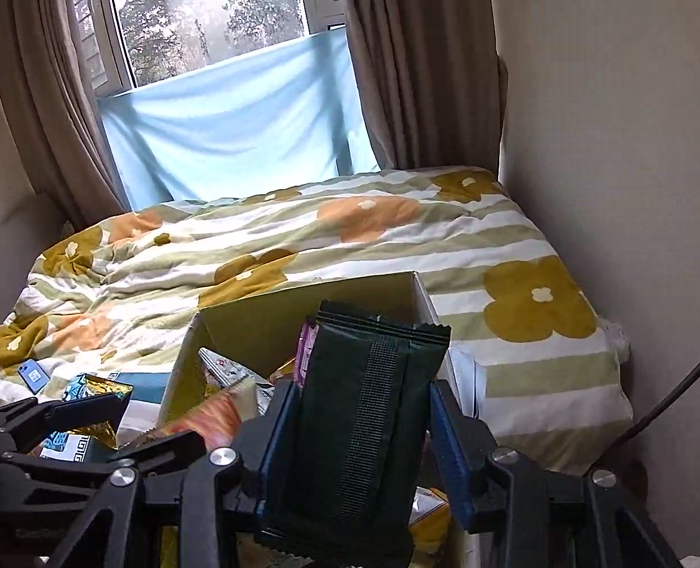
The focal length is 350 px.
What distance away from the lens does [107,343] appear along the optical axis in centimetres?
81.2

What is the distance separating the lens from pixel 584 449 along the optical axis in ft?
1.502

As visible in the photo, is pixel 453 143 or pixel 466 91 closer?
pixel 466 91

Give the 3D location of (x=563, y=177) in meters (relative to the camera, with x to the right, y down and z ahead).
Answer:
(0.631, -0.328, 0.862)

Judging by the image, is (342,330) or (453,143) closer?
(342,330)

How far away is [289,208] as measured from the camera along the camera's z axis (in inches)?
42.36

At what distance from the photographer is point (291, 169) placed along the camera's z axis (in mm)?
1481

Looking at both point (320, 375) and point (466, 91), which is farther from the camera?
point (466, 91)

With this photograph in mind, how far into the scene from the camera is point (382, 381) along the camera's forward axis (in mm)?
113

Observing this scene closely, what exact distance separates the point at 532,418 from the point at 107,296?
4.107ft

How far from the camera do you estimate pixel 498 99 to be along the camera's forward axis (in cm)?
112.1

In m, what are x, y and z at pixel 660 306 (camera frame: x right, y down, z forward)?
(0.650, 0.036, 0.510)

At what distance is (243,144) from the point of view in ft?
4.580

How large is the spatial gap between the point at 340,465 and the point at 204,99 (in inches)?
61.90

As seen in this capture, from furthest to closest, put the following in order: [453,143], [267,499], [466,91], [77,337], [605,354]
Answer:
1. [453,143]
2. [466,91]
3. [77,337]
4. [605,354]
5. [267,499]

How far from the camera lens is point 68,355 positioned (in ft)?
2.561

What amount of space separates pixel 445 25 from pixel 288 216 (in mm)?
920

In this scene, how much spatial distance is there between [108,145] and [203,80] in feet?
1.842

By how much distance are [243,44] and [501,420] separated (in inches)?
61.59

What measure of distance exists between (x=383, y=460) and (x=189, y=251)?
3.498 ft

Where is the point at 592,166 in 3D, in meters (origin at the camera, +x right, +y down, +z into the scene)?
(0.621, -0.316, 0.703)

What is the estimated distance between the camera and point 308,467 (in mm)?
100

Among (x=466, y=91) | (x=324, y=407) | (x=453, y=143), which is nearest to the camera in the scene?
(x=324, y=407)
